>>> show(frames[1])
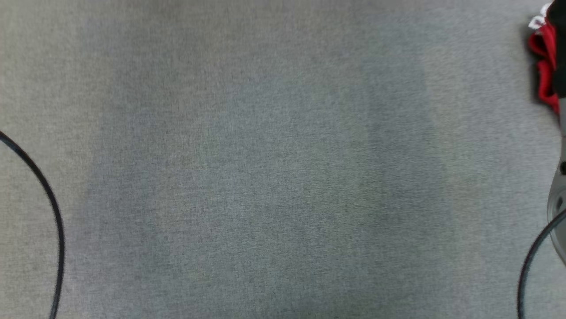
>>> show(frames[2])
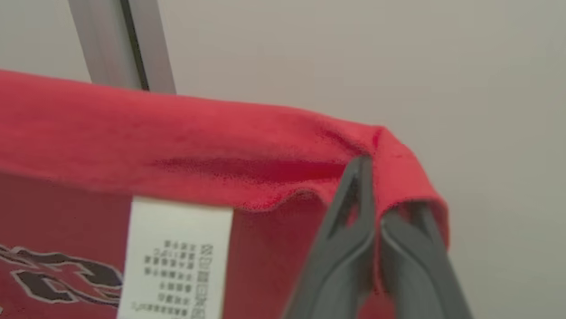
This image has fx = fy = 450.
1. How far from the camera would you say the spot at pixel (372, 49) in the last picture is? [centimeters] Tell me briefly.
31 cm, roughly.
